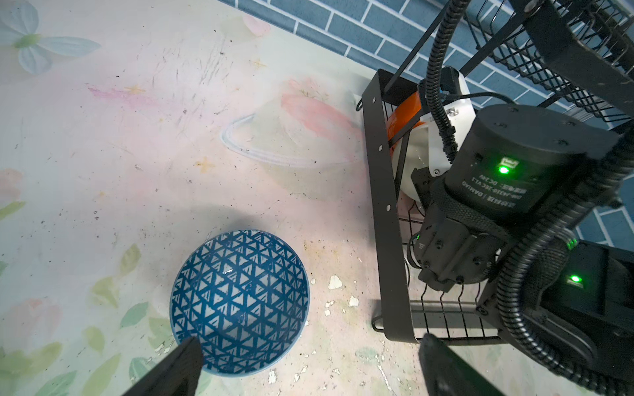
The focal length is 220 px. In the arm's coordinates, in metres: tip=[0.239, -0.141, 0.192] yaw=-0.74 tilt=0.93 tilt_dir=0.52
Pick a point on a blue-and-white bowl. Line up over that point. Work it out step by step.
Blue-and-white bowl: at (240, 301)
Going straight down, the gripper lands at: (254, 323)
Gap right in the image ~ -0.015 m
Gap up in the image ~ 0.020 m
Image right, in the arm's axes = (cos(yaw), sin(yaw)) = (cos(-0.74), sin(-0.74)) = (0.738, -0.674)
Image up, in the arm's axes = (-sin(yaw), cos(yaw)) = (0.674, 0.738)
Move = gap right * image right + gap up * image up = -0.015 * (0.738, -0.674) + 0.020 * (0.674, 0.738) = (0.002, 0.025) m
Target = tip + move = (0.239, -0.141) + (0.002, 0.025) = (0.241, -0.116) m
Distance to move = sqrt(0.002**2 + 0.025**2) = 0.025 m
Lined up before the move (within 0.02 m)? 0.025 >= 0.02, so no
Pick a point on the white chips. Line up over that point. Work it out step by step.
White chips: at (334, 283)
Going straight down, the gripper lands at: (254, 323)
Gap right in the image ~ 0.108 m
Gap up in the image ~ 0.043 m
Image right, in the arm's axes = (cos(yaw), sin(yaw)) = (cos(-0.74), sin(-0.74)) = (0.738, -0.674)
Image up, in the arm's axes = (-sin(yaw), cos(yaw)) = (0.674, 0.738)
Move = gap right * image right + gap up * image up = 0.108 * (0.738, -0.674) + 0.043 * (0.674, 0.738) = (0.109, -0.041) m
Target = tip + move = (0.239, -0.141) + (0.109, -0.041) = (0.348, -0.182) m
Distance to move = sqrt(0.109**2 + (-0.041)**2) = 0.116 m
Lined up before the move (within 0.02 m)? 0.116 >= 0.02, so no
